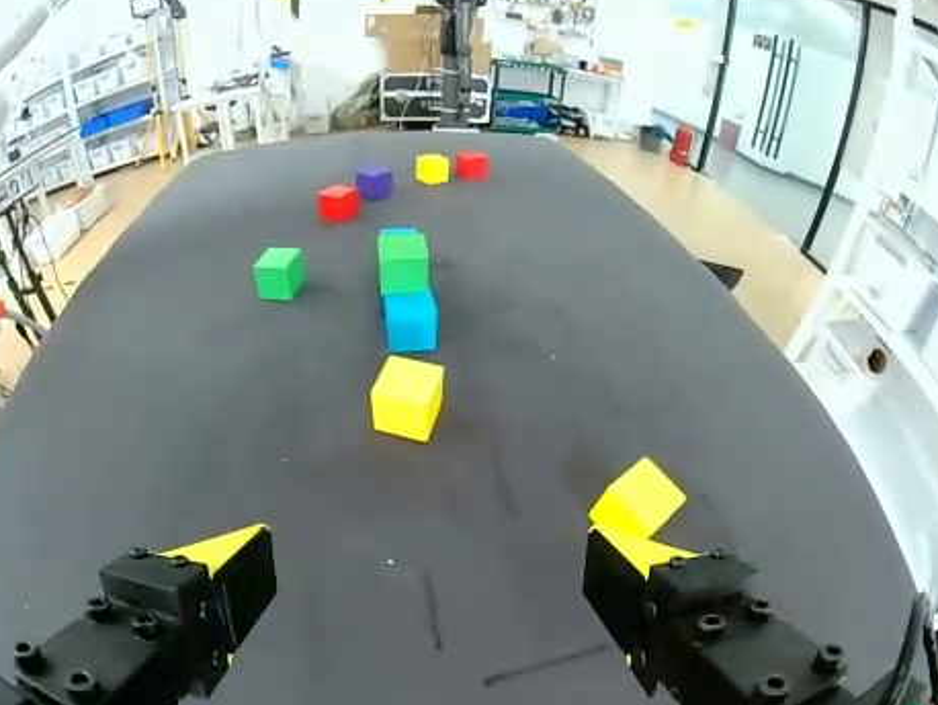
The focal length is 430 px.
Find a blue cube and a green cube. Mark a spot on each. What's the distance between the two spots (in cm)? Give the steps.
Blue cube: pixel (412, 314), depth: about 26.2 cm
Green cube: pixel (279, 271), depth: about 29.6 cm
Gap across the image: about 11.0 cm
Depth gap = 29.6 - 26.2 = 3.4 cm
Straight-line distance = sqrt(gap across the image^2 + depth gap^2) = sqrt(11.0^2 + 3.4^2) = 11.5 cm
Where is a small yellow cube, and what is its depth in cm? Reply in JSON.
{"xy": [429, 169], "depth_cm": 48.8}
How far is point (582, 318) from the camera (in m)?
0.316
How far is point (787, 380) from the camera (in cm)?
28.2
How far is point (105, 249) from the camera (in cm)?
197.9
